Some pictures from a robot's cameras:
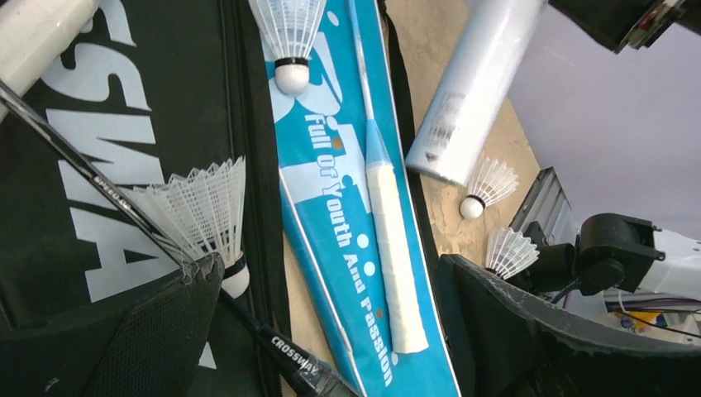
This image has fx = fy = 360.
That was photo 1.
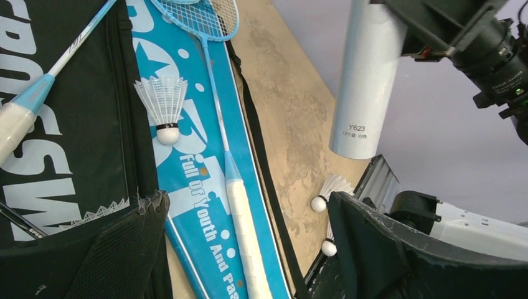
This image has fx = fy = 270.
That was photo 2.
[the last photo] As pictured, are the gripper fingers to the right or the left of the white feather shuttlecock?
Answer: right
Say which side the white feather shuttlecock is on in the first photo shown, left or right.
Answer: right
